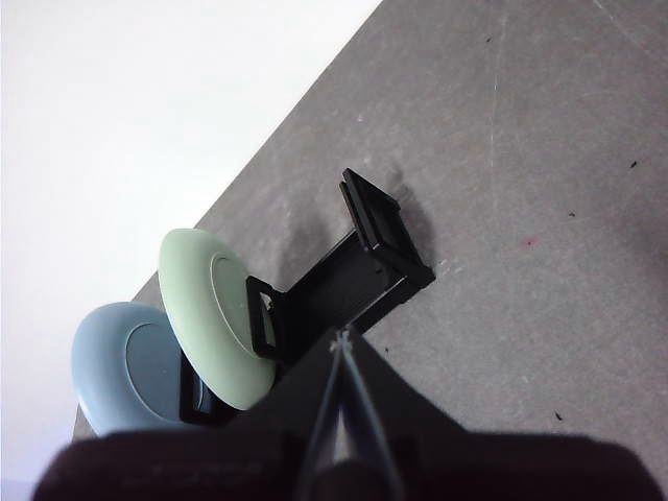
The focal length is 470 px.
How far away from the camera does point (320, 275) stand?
54.0 cm

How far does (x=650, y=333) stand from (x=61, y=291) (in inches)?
40.30

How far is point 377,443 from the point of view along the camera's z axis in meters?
0.08

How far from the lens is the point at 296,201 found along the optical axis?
0.67 m

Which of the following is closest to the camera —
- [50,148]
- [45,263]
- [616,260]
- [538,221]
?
[616,260]

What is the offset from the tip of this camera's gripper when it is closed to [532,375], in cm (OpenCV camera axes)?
(13.2, 6.2, 19.4)

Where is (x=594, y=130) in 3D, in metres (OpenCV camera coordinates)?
(0.197, -0.092, 0.370)

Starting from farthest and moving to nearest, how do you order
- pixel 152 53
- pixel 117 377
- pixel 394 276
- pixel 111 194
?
pixel 111 194 → pixel 152 53 → pixel 117 377 → pixel 394 276

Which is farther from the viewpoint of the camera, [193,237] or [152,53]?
[152,53]

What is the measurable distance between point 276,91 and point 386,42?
21.5 centimetres

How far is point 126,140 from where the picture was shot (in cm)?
79.0

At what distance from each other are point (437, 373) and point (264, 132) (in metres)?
0.59

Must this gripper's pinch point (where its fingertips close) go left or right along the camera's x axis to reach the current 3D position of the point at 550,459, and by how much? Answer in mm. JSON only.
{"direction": "right", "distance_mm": 24}

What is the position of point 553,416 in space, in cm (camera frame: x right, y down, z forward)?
(13.7, 10.9, 30.7)

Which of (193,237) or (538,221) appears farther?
(193,237)

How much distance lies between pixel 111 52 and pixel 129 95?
0.221ft

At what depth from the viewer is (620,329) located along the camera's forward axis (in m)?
0.30

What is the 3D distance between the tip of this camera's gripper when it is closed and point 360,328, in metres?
0.33

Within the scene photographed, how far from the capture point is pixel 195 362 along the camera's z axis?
39.0 centimetres

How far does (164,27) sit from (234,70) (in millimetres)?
115

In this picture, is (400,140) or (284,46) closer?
(400,140)

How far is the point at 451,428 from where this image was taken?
0.08 meters

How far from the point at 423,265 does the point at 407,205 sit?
93 mm

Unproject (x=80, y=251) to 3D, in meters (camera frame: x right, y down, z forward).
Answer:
(-0.505, 0.004, 0.914)

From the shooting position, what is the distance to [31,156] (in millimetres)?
770

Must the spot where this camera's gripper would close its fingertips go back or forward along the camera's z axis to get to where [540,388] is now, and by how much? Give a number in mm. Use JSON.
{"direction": "forward", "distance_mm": 186}

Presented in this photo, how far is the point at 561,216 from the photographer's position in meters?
0.36
